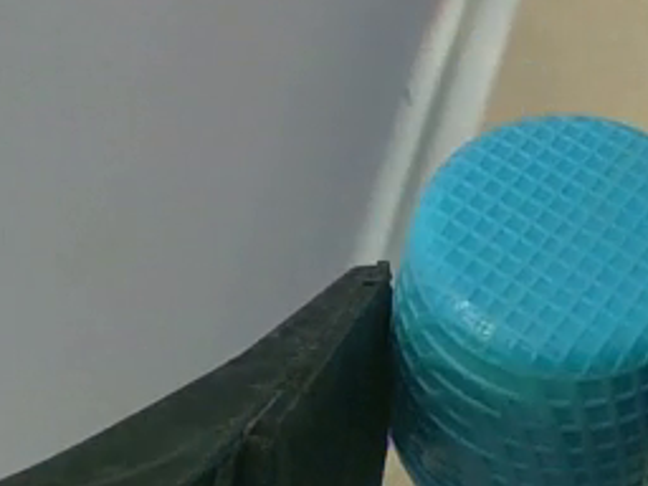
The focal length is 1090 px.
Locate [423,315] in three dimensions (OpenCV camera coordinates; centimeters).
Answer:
(1.1, 0.8, 12.4)

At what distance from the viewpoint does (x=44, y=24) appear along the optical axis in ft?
1.16

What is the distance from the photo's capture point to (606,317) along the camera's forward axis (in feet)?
0.38

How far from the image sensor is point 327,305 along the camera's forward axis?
0.430 feet

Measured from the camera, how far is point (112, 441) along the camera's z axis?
0.320 feet

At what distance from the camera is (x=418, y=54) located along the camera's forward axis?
48.9cm

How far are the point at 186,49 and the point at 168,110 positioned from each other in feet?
0.07

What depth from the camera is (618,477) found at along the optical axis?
12.5 centimetres

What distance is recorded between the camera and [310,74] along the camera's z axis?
45.4 centimetres

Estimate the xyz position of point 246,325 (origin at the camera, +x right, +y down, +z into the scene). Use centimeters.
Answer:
(-2.9, 3.3, 48.6)

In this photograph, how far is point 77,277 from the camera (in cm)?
40.6

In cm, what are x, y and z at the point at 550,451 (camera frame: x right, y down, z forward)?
(2.5, 2.3, 12.2)

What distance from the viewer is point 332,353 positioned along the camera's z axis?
0.12 m
